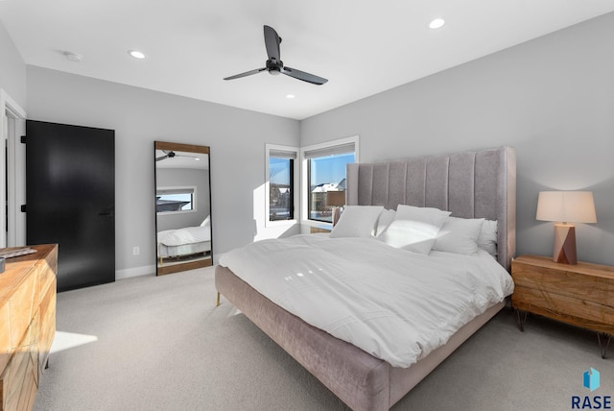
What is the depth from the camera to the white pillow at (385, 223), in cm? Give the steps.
Opposite edges: (391, 209), (376, 237)
Physical span parallel to the image plane ≈ 38.0 cm
Span in the image = √((391 - 376)² + (237 - 209)²) = 32 px
Focal length ≈ 270 px
Depth = focal length × physical span / span in the image = 270 × 38.0 / 32 = 320.6 cm
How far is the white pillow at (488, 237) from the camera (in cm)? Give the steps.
Opposite edges: (493, 220), (492, 256)
Physical span parallel to the image plane ≈ 35.4 cm
Span in the image = √((493 - 492)² + (256 - 220)²) = 36 px
Depth = focal length × physical span / span in the image = 270 × 35.4 / 36 = 265.5 cm
